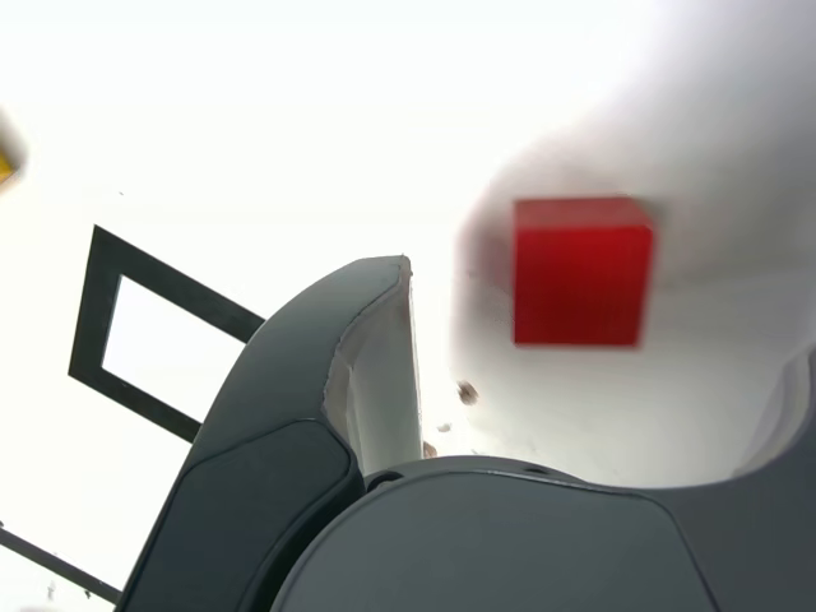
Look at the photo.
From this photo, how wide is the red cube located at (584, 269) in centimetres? 4
